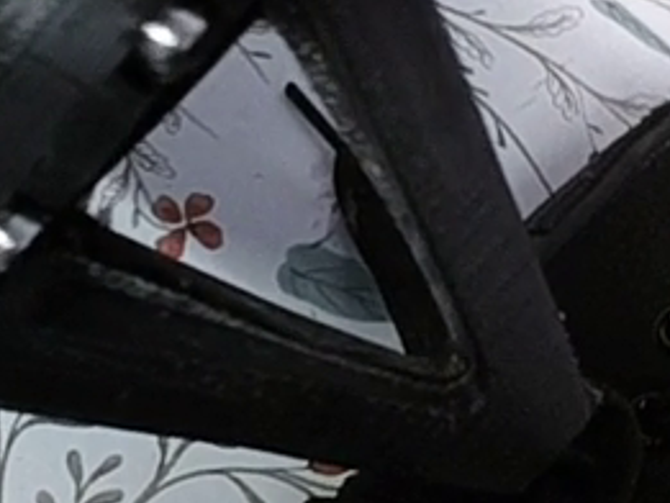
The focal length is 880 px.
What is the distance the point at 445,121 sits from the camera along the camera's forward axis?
76 mm

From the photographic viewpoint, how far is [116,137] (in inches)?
2.63

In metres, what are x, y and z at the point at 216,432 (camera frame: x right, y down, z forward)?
(-0.011, 0.017, 0.082)

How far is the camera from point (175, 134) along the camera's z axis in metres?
0.178

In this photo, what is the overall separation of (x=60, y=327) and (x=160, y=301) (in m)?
0.011

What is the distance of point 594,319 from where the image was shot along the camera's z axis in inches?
5.60

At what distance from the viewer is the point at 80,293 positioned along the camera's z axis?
0.246ft

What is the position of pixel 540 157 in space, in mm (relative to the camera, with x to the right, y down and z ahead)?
(45, -20, 186)

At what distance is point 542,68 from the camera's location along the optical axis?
0.193 m

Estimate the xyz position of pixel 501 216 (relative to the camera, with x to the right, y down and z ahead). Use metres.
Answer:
(0.016, -0.003, 0.083)

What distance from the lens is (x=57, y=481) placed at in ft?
0.506

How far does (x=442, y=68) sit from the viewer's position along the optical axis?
7.4cm

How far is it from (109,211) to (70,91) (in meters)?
0.113

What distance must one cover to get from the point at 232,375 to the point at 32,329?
0.019 metres

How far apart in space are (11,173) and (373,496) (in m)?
0.062

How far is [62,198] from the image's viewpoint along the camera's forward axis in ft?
0.221
